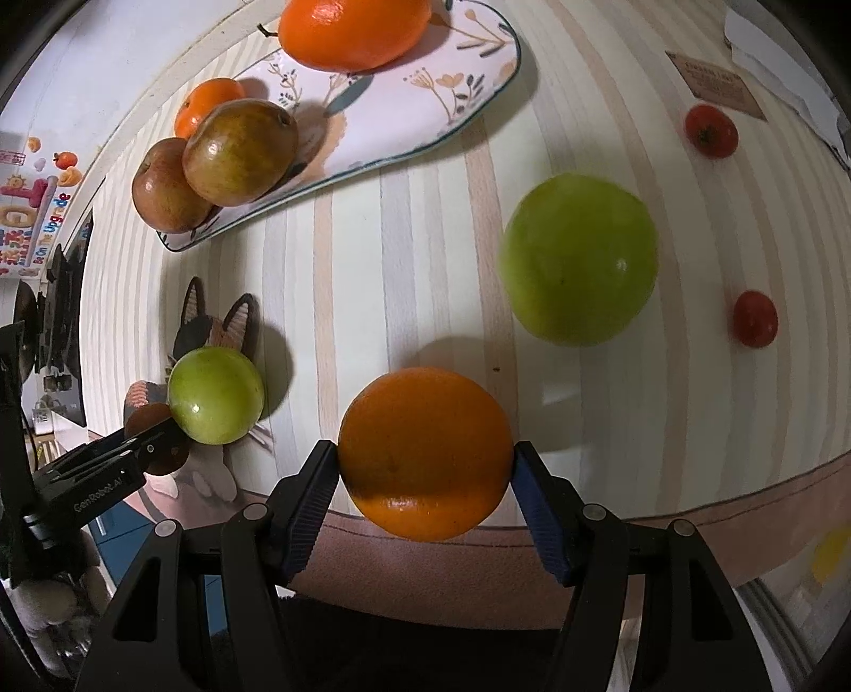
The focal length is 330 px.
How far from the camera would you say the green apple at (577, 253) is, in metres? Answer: Depth: 0.080 metres.
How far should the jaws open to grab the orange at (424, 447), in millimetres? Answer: About 55 millimetres.
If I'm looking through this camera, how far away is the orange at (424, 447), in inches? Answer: It's 3.6 inches away.
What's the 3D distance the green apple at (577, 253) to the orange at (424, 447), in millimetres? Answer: About 69 millimetres.
